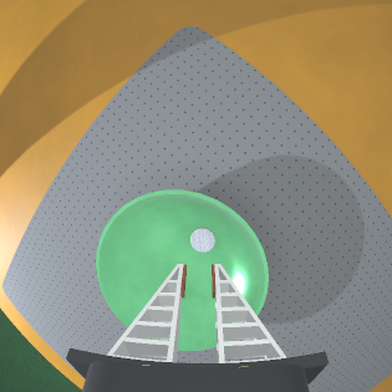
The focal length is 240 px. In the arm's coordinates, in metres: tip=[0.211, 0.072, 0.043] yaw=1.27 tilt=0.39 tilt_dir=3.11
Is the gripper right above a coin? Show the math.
Coin: at (202, 239)
Spot straight below the gripper: (209, 238)
Offset right in the picture ≈ -0.007 m
Offset up in the picture ≈ -0.001 m
Picture right, in the arm's axes = (cos(yaw), sin(yaw)) = (cos(1.27), sin(1.27)) = (0.296, 0.955)
Picture up, in the arm's axes = (-sin(yaw), cos(yaw)) = (-0.955, 0.296)
Move = offset right × picture right + offset up × picture up = -0.007 × (0.296, 0.955) + (-0.001) × (-0.955, 0.296) = (-0.001, -0.007) m
Goal = tip + move = (0.211, 0.072) + (-0.001, -0.007) = (0.210, 0.065) m
Distance to move = √((-0.001)² + (-0.007)²) = 0.007 m
Lined up (within 0.02 m)? 0.007 < 0.02, so yes
